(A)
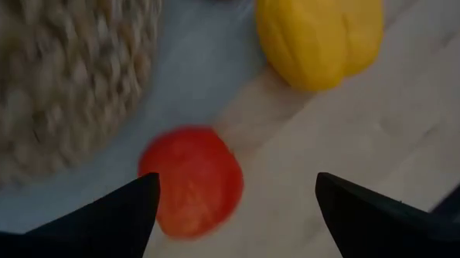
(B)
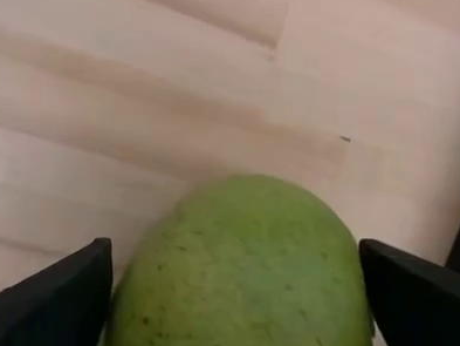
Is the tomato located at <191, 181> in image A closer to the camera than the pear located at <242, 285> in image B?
No
